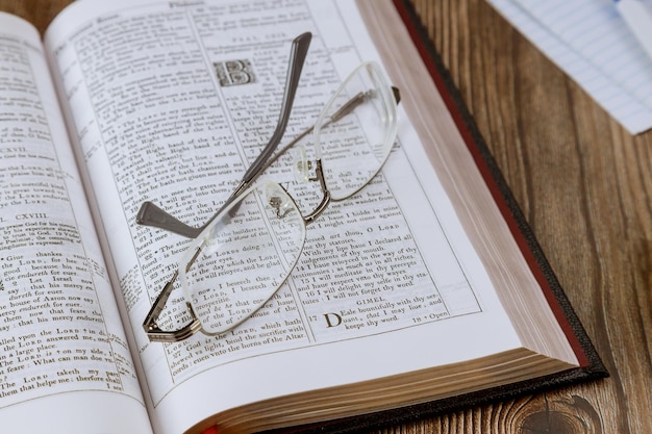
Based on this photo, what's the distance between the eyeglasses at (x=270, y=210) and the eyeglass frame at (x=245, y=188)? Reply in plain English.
The eyeglass frame at (x=245, y=188) lies at a distance from the eyeglasses at (x=270, y=210) of about 1.6 cm.
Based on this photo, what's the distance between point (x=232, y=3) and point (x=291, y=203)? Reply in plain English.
Point (x=291, y=203) lies at a distance from point (x=232, y=3) of about 12.5 cm.
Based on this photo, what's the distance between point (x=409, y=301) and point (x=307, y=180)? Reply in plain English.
Point (x=307, y=180) lies at a distance from point (x=409, y=301) of about 6.8 cm.
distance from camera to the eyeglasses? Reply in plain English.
In camera coordinates, the eyeglasses has a depth of 48.2 cm.
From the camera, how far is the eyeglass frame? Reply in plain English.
The camera is separated from the eyeglass frame by 49.1 cm.
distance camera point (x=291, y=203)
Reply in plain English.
The camera is separated from point (x=291, y=203) by 48.1 cm.
